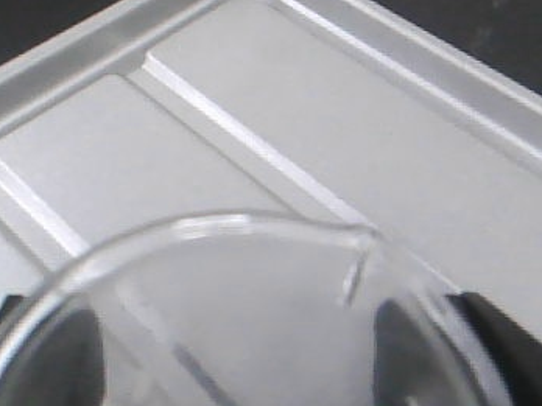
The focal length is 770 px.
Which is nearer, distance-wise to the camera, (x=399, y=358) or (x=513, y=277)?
(x=399, y=358)

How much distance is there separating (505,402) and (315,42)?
0.124 meters

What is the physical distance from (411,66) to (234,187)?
66 mm

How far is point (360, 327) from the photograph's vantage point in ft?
0.407

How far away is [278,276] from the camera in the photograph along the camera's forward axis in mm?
127

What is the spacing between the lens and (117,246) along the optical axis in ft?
0.557

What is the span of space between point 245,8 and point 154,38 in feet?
0.091

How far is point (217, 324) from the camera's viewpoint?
0.461 feet

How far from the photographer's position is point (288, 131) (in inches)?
6.98

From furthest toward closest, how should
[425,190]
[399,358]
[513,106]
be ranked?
[513,106] > [425,190] > [399,358]

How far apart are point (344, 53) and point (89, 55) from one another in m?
0.065

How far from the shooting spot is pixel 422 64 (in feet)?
0.659

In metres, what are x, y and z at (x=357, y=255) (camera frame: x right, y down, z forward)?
(0.014, 0.009, 0.127)

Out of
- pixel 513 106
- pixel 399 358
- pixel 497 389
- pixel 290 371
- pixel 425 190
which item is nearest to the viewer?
pixel 497 389

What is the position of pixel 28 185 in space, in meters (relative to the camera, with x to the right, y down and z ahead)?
(-0.051, -0.004, 0.161)

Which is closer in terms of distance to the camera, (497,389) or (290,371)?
(497,389)

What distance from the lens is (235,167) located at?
16.9cm

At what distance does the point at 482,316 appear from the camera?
10.5 centimetres

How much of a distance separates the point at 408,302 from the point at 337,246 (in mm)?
15

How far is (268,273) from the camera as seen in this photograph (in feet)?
0.419

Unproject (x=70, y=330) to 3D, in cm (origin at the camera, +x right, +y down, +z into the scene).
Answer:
(-2.7, 1.7, 10.6)

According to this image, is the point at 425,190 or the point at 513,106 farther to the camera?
the point at 513,106

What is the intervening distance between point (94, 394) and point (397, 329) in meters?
0.047
